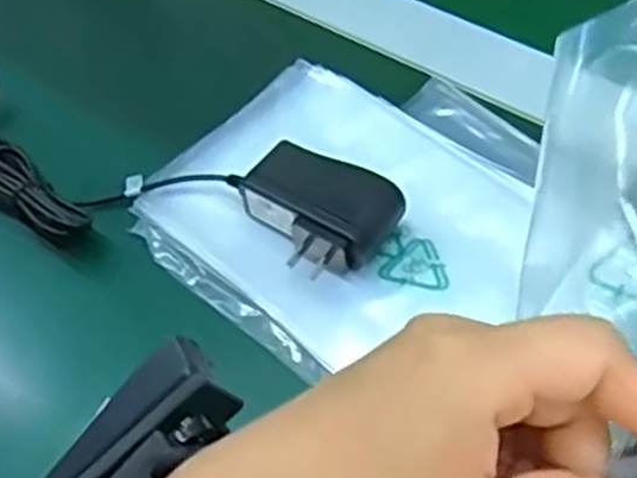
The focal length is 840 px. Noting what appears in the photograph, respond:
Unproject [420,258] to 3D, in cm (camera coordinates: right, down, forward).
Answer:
(5.0, 0.9, 41.0)

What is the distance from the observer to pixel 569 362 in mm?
202

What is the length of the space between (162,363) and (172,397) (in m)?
0.01

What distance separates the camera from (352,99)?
18.60 inches

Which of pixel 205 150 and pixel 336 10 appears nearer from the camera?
pixel 205 150

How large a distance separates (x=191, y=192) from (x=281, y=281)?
0.08 meters

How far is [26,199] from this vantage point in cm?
42.3

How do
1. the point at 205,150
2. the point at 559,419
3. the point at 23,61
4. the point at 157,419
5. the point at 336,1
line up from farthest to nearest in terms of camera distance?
1. the point at 23,61
2. the point at 336,1
3. the point at 205,150
4. the point at 157,419
5. the point at 559,419

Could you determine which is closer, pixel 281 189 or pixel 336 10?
pixel 281 189

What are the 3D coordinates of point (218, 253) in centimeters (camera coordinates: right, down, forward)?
(-5.0, 0.7, 42.0)

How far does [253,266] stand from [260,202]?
0.105 feet

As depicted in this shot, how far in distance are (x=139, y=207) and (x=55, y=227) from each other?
0.143ft

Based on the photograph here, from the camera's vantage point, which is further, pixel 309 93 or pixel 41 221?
pixel 309 93

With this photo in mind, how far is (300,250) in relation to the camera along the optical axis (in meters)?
0.40

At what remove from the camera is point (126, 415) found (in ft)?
0.89

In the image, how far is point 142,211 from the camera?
0.44m

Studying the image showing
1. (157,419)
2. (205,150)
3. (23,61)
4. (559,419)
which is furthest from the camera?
(23,61)

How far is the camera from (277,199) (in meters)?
0.41

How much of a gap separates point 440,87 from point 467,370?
30.2 centimetres

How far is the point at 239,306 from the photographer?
0.40 meters

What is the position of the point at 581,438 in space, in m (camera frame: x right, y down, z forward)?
(0.070, 0.053, 0.225)

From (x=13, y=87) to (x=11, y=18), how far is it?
0.213 feet

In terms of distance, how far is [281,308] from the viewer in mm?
393
